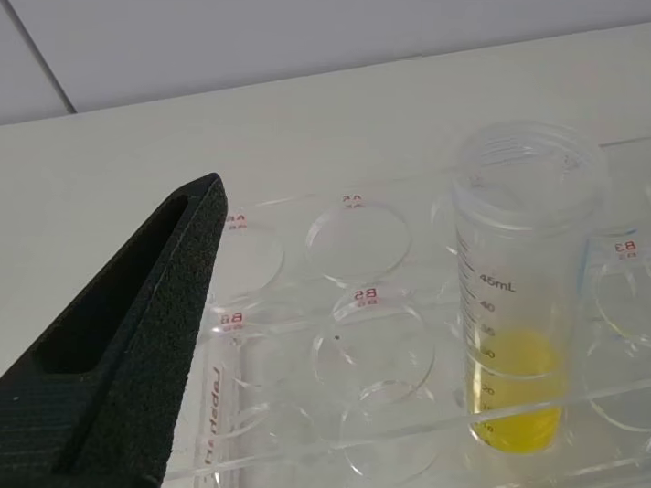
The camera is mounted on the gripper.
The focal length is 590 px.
(1) Camera-to-spot at [92, 272] range?
A) 0.29 m
B) 0.15 m
Solution: A
(2) depth of the spot at [346, 469]
A) 0.87 m
B) 0.21 m
C) 0.42 m
D) 1.80 m
Solution: B
(3) Please tell me the depth of the spot at [353, 347] as seen from the camera.
A) 0.34 m
B) 0.24 m
Solution: B
(4) Check which of the spot at [271, 224] and the spot at [424, 59] is farther from the camera.
A) the spot at [271, 224]
B) the spot at [424, 59]
Solution: B
